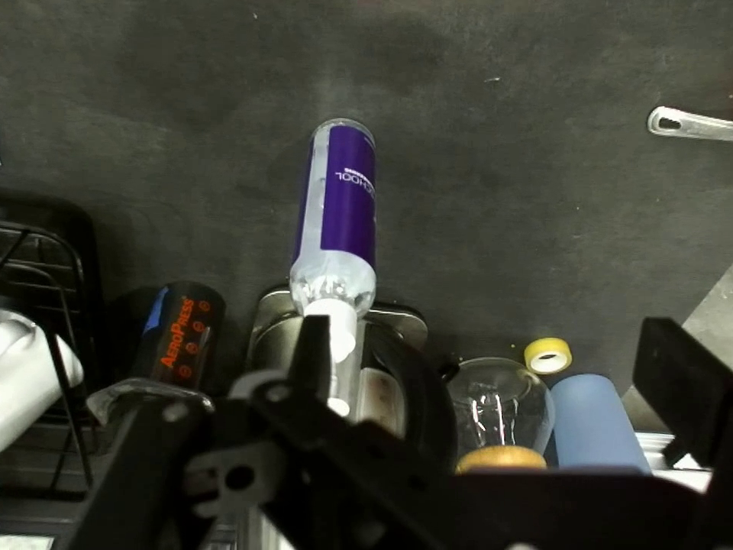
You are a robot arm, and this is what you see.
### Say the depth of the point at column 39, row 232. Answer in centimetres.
41.4

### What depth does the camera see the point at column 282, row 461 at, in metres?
0.112

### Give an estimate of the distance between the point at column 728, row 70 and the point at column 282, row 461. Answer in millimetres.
384

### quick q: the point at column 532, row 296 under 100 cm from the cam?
Yes

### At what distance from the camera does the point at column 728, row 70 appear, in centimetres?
35.2

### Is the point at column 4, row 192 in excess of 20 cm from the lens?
Yes

